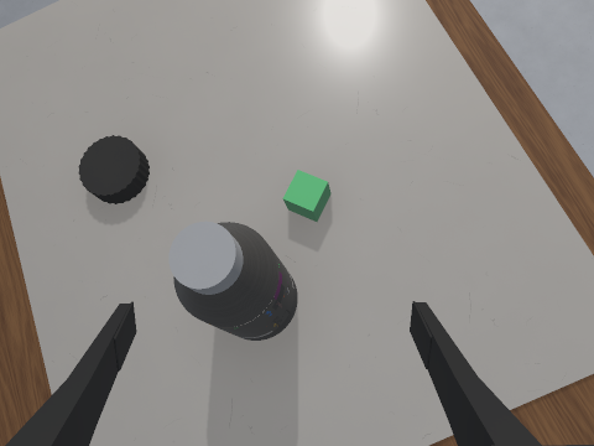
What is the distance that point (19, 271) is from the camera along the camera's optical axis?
36.6cm

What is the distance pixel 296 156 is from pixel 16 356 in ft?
0.739

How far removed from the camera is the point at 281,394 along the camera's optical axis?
0.314 m

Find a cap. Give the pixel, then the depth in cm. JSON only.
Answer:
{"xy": [114, 170], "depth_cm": 35.8}

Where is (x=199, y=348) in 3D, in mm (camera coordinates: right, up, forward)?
(-60, -77, 329)

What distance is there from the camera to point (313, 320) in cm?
32.4

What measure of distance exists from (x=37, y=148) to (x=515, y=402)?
35.8cm

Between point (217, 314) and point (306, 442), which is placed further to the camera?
point (306, 442)

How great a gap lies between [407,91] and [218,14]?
0.512 feet

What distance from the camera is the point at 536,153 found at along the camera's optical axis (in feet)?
1.110

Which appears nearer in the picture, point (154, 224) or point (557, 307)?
point (557, 307)

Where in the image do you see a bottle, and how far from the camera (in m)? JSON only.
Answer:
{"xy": [233, 280], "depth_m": 0.236}

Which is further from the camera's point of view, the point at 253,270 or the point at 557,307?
the point at 557,307

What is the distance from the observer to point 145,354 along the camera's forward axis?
0.333 metres

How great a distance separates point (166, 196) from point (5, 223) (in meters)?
0.122

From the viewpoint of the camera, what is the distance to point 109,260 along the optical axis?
14.03 inches

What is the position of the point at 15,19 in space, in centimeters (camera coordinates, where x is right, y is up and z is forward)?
(-80.4, 58.1, 151.8)

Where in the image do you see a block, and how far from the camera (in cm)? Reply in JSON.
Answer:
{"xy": [307, 196], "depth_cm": 32.7}

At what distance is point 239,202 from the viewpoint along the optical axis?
355 mm

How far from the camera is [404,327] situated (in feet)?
1.035
